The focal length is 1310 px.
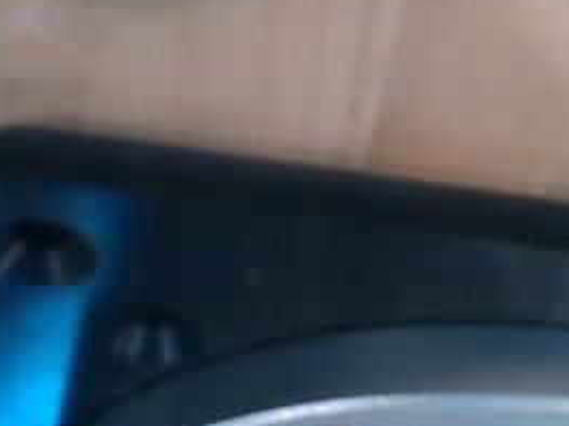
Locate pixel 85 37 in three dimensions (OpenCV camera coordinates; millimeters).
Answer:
(-16, -14, 105)

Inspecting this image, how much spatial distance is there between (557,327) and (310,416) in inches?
1.05

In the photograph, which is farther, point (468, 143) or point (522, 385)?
point (522, 385)

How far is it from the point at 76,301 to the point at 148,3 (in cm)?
3.6

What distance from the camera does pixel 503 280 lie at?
0.393 feet

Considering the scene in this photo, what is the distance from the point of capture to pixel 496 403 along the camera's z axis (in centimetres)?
13.5

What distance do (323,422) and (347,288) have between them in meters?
0.02

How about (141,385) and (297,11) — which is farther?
(141,385)

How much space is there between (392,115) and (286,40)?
0.01 metres

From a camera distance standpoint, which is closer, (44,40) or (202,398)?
(44,40)

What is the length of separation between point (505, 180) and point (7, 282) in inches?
1.86

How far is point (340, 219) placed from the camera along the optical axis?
11.4 centimetres

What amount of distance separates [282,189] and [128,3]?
0.074 ft

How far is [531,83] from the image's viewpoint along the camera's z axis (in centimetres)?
10.5

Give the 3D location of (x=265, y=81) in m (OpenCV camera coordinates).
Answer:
(-0.002, -0.011, 0.108)

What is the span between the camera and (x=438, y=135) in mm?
111

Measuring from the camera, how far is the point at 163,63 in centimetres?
10.7

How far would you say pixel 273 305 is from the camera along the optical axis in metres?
0.13

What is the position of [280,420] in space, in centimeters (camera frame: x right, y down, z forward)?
(0.0, 2.1, 13.4)

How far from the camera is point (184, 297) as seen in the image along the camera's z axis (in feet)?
0.41

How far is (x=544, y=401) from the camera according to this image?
134 millimetres
